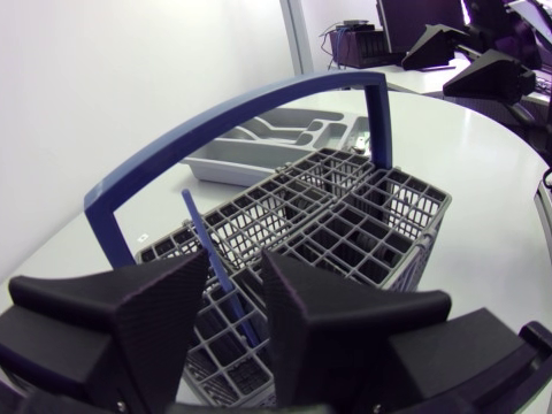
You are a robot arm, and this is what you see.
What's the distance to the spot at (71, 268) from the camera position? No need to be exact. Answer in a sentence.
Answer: It's about 346 millimeters away.
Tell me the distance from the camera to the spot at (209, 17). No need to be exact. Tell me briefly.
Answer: 695 millimeters or so.
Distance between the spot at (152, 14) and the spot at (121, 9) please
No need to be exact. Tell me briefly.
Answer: Straight line: 102 millimeters.
